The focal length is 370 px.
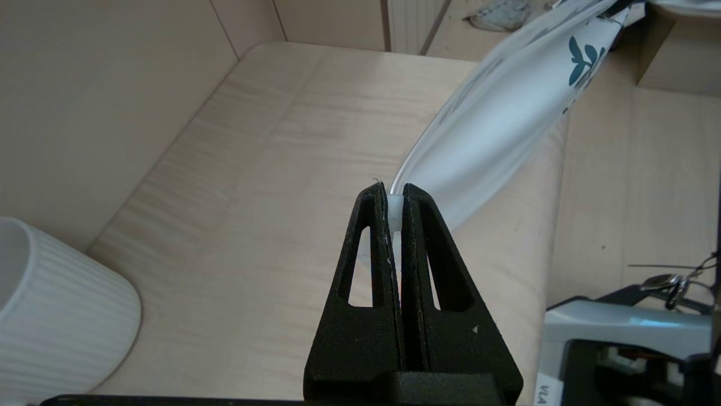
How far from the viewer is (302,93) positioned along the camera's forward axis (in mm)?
381

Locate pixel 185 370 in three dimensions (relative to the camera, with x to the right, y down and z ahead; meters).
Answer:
(-0.115, 0.108, 0.238)

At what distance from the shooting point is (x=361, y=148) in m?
0.328

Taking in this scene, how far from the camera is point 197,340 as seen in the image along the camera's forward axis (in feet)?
0.818

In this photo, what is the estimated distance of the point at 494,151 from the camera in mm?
176

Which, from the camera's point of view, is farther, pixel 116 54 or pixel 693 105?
pixel 693 105

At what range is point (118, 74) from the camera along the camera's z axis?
284 millimetres

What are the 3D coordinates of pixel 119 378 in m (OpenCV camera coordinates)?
(-0.163, 0.116, 0.244)

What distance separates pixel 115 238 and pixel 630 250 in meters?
1.164

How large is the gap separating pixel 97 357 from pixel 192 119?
0.240 meters

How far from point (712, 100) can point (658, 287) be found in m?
1.138

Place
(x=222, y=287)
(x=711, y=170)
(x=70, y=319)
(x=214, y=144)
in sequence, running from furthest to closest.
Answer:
(x=711, y=170) > (x=214, y=144) > (x=222, y=287) > (x=70, y=319)

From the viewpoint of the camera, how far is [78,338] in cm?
21.9

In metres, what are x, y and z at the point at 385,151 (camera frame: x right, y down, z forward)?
(0.021, -0.048, 0.321)

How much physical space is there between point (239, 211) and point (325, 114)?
4.99 inches

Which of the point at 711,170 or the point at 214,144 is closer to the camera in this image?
the point at 214,144

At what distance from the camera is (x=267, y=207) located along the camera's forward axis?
12.12 inches

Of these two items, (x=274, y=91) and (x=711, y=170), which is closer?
(x=274, y=91)

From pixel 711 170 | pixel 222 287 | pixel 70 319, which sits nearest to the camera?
pixel 70 319

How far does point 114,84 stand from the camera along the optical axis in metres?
0.284

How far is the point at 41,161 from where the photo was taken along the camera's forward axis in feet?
0.802

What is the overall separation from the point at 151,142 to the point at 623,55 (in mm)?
1636

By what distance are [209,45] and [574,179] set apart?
1095mm
